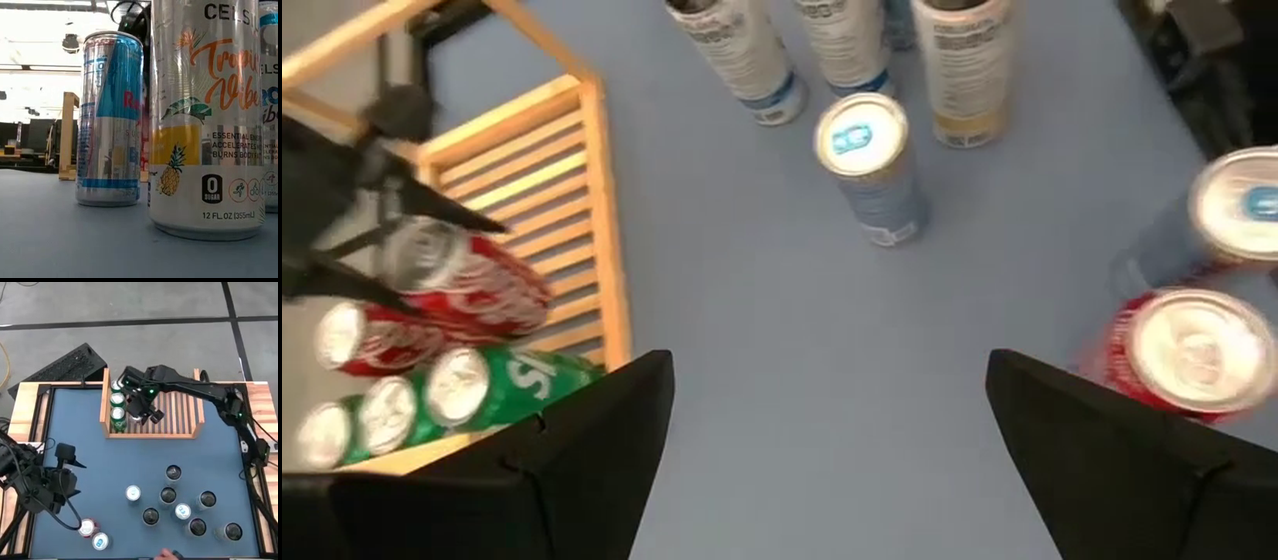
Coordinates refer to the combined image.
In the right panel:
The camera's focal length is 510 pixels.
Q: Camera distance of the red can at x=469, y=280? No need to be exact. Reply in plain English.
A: Looking through the camera, the red can at x=469, y=280 is about 34 centimeters away.
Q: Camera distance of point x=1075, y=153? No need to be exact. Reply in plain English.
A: Looking through the camera, point x=1075, y=153 is about 37 centimeters away.
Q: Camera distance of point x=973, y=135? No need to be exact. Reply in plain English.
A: Looking through the camera, point x=973, y=135 is about 38 centimeters away.
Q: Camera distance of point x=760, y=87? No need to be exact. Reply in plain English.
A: Looking through the camera, point x=760, y=87 is about 41 centimeters away.
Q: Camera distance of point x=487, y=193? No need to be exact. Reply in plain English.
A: Looking through the camera, point x=487, y=193 is about 56 centimeters away.
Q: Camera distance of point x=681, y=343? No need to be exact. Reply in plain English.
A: Looking through the camera, point x=681, y=343 is about 44 centimeters away.
